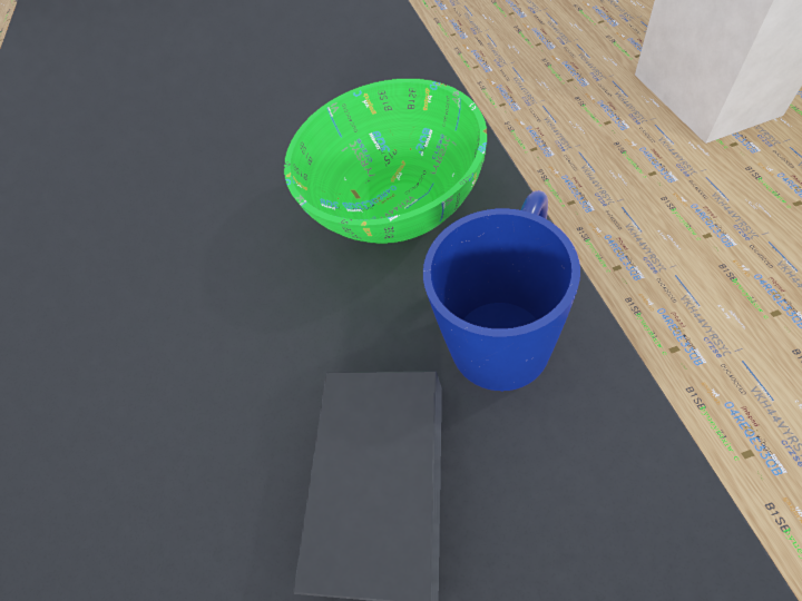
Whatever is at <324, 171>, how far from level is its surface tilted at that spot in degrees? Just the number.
58

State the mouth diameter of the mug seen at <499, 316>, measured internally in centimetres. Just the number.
6.5

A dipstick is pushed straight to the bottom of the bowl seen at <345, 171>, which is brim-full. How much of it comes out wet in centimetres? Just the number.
6.3

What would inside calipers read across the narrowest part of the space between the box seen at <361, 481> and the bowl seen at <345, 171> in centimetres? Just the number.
8.4

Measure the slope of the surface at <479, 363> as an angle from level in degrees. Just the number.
86

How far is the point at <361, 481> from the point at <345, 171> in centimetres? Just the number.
23.2

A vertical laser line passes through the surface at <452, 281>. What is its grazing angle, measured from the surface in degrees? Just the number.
4

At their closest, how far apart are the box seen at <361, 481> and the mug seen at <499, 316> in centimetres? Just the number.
1.3

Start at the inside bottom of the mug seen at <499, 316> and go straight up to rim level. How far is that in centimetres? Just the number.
8.1

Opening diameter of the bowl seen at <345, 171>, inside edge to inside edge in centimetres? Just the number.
12.9

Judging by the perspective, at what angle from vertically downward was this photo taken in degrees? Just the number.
32

